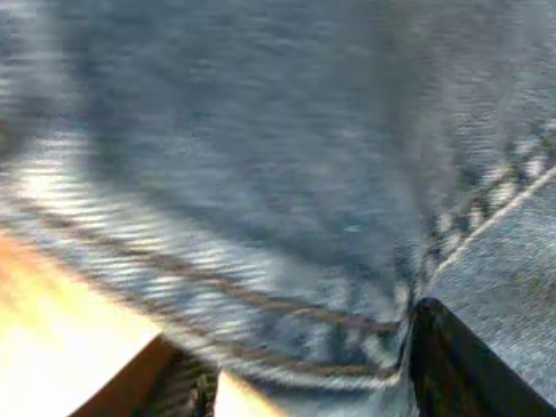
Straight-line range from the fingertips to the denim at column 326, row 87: six centimetres.
